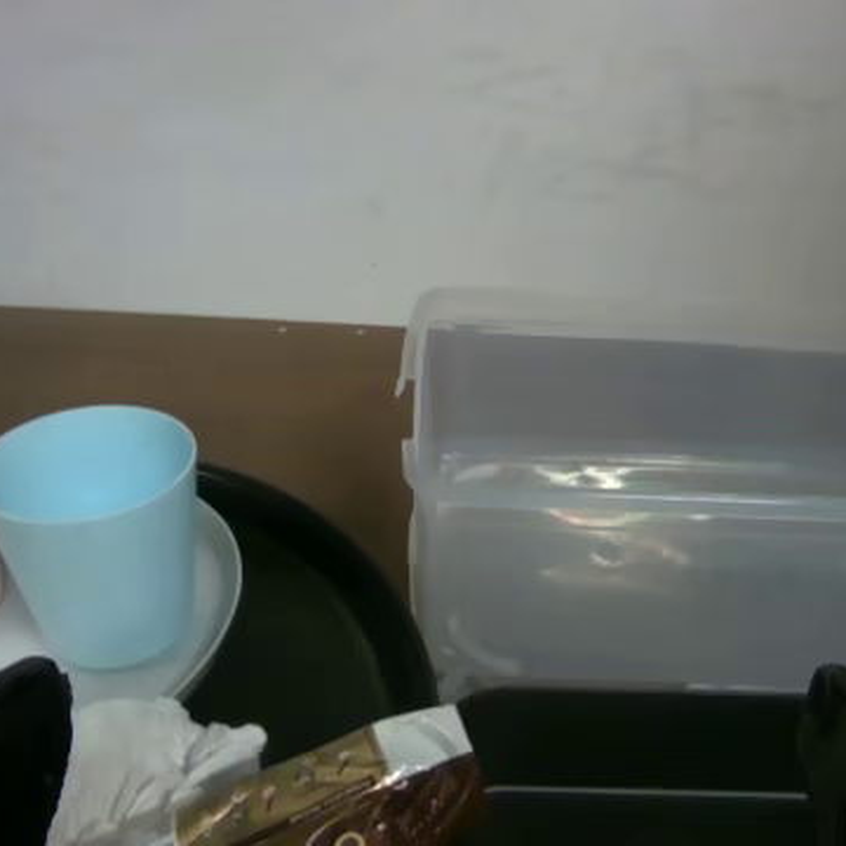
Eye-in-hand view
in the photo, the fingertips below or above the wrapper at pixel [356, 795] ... Above
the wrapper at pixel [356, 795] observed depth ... 20 cm
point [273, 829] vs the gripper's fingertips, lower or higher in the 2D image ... Lower
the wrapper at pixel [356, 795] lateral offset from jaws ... Left: 2 cm
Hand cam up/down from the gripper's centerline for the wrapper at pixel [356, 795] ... Down
